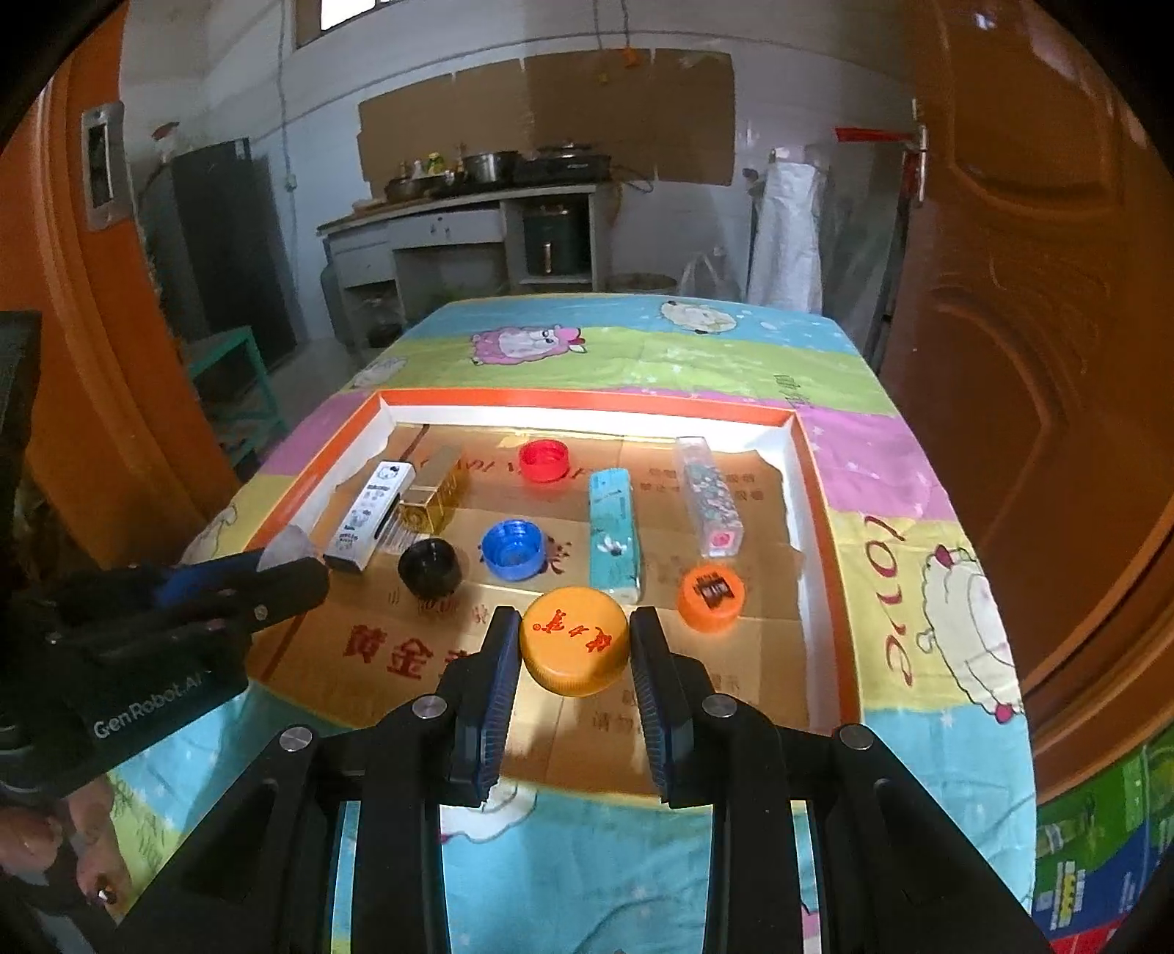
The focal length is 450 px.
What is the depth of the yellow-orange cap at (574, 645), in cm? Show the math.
Physical size ≈ 3.0 cm
Edge pixels: (574, 585), (574, 698)
Size in pixels = 698 - 585 = 113 px
Distance from the camera = focal length · physical size / size in pixels = 450 · 3.0 / 113 = 11.9 cm
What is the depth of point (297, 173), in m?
1.694
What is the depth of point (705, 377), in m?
0.363
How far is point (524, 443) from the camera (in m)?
0.302
